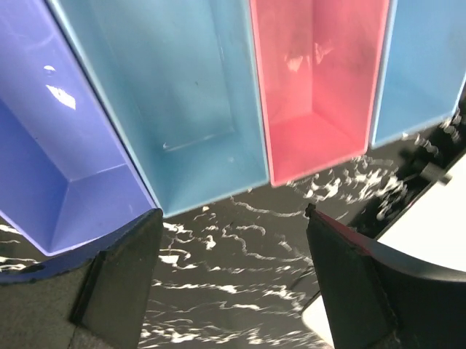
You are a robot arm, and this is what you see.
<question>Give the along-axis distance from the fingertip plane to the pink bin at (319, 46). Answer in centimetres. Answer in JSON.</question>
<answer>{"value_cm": 12.6}</answer>
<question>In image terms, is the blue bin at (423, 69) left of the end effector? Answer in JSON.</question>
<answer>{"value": false}</answer>
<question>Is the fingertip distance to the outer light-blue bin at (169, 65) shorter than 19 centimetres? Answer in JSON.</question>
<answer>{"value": true}</answer>
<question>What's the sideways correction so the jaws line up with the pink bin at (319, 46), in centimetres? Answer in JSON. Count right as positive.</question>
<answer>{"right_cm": 6.3}</answer>
